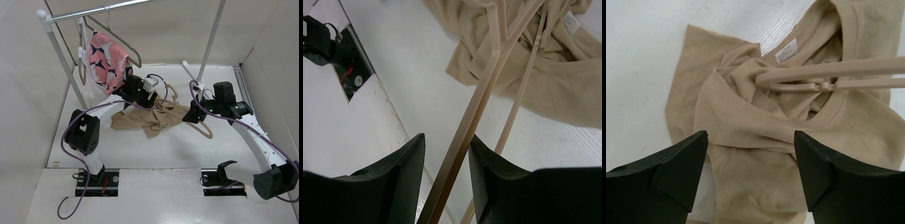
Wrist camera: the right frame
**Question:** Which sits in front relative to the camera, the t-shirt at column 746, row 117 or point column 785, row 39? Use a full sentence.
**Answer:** Between the t-shirt at column 746, row 117 and point column 785, row 39, the one more in the foreground is the t-shirt at column 746, row 117.

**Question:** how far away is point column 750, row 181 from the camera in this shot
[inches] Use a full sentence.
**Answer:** Point column 750, row 181 appears at a camera distance of 7.5 inches.

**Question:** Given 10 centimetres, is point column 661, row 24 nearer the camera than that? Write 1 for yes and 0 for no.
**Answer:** 0

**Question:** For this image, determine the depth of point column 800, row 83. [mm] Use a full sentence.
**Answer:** From where the picture was taken, point column 800, row 83 is about 207 millimetres away.

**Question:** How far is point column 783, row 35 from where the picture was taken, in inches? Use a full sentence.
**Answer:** The camera sees point column 783, row 35 at a depth of 9.6 inches.

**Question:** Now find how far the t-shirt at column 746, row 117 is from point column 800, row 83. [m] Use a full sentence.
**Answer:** The straight-line distance between point column 800, row 83 and the t-shirt at column 746, row 117 is 0.074 metres.

